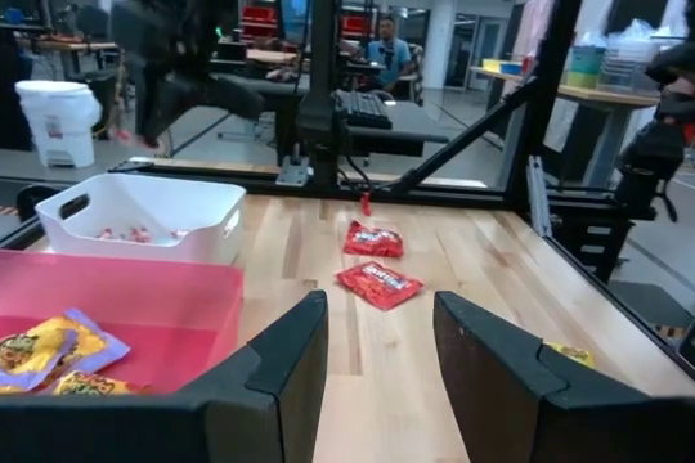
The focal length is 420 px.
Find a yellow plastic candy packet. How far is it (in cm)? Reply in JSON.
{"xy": [81, 383], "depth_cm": 28.4}
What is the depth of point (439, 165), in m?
0.735
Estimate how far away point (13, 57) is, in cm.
331.5
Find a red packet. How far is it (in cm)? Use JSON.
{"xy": [373, 282], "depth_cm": 49.7}
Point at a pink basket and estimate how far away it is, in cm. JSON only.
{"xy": [165, 304], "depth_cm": 39.1}
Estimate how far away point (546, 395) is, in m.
0.058
